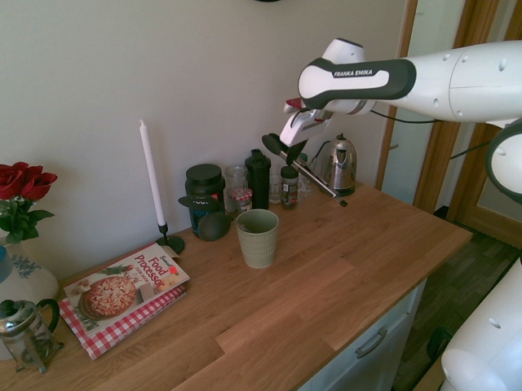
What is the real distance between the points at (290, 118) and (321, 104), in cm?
13.7
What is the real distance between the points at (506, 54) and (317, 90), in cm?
29.6
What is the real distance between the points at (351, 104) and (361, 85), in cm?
11.4
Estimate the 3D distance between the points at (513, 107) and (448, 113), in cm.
9.1
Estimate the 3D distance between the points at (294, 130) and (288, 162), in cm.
16.3
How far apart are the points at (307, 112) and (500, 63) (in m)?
0.423
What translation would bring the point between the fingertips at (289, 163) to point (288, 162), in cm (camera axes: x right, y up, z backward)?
-0.3, 0.1, 1.0
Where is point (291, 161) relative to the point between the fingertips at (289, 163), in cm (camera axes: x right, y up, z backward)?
0.5, 0.3, 2.0
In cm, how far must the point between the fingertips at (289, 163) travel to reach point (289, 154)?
3.5
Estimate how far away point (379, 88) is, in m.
0.524
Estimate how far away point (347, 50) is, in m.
0.688
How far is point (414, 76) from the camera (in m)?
0.489
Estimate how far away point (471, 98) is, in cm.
43.7
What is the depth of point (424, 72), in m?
0.486
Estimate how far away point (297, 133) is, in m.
0.773
